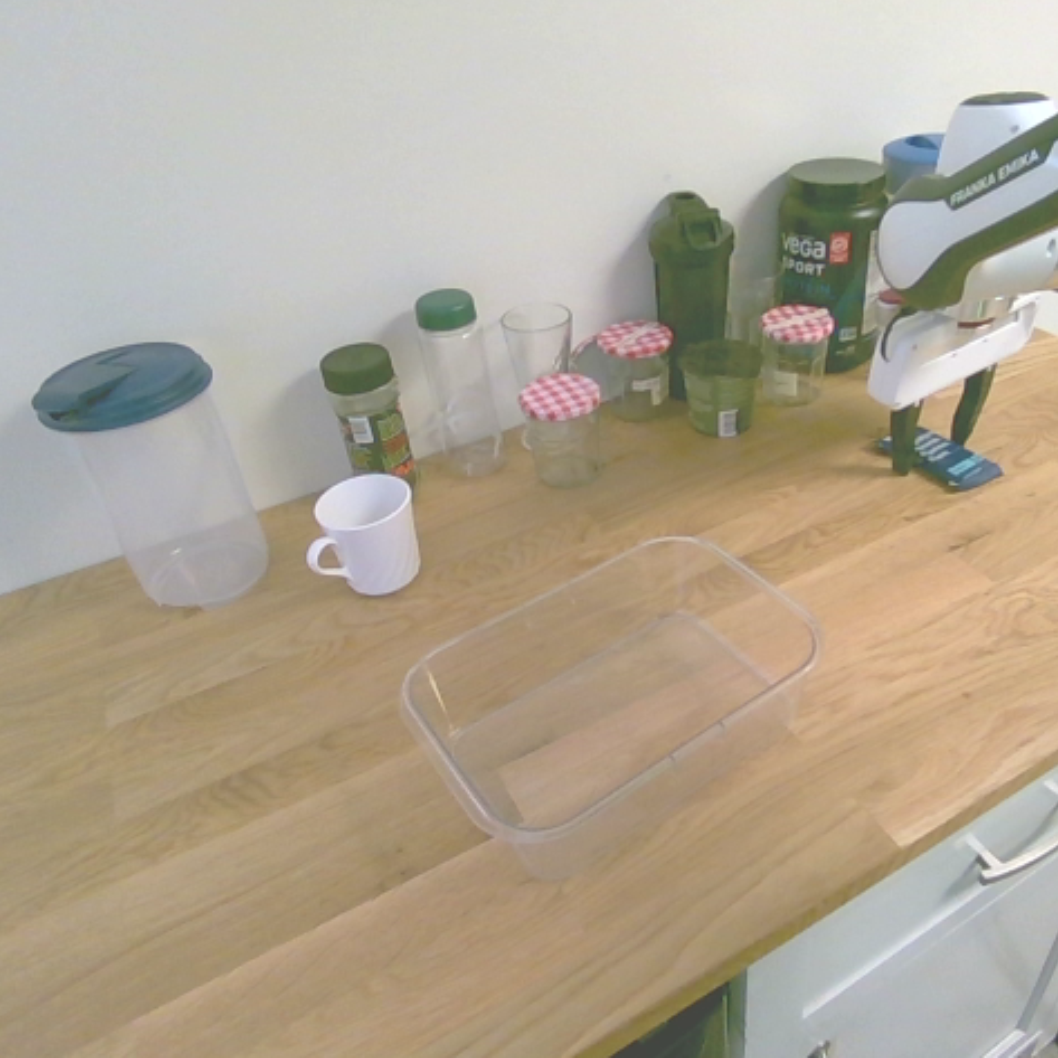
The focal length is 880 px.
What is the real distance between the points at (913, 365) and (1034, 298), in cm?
14.8
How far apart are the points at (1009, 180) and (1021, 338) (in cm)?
34.8
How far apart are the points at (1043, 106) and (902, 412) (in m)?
0.277
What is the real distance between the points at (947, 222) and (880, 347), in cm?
17.6
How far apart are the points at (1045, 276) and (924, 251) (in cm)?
10.1
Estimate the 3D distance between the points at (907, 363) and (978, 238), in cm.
20.2
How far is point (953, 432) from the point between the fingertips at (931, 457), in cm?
4.3
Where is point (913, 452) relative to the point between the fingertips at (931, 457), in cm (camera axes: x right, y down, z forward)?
-3.3, -0.1, -4.4
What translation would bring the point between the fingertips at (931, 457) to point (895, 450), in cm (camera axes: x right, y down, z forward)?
-4.7, -0.4, -3.2
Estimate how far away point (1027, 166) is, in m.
0.530
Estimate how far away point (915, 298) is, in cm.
65.6
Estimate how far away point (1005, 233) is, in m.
0.560
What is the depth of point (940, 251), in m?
0.615
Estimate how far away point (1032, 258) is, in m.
0.634
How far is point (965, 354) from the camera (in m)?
0.819
